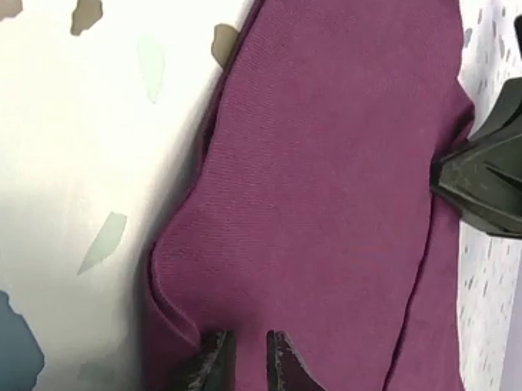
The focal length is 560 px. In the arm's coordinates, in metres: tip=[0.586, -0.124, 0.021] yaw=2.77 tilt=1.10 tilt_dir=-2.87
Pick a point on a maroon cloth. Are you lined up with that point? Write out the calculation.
Maroon cloth: at (310, 231)
Where the gripper would land if lowered straight down: (237, 331)
Gap right in the picture ≈ 0.040 m
Gap up in the picture ≈ 0.019 m
Picture right, in the arm's axes = (cos(yaw), sin(yaw)) = (cos(2.77), sin(2.77)) = (-0.932, 0.363)
Picture up, in the arm's axes = (-sin(yaw), cos(yaw)) = (-0.363, -0.932)
Move = gap right × picture right + gap up × picture up = 0.040 × (-0.932, 0.363) + 0.019 × (-0.363, -0.932) = (-0.044, -0.003) m
Goal = tip + move = (0.586, -0.124) + (-0.044, -0.003) = (0.542, -0.127) m
Distance to move = √((-0.044)² + (-0.003)²) = 0.044 m
Lined up (within 0.02 m)? 0.044 ≥ 0.02, so no
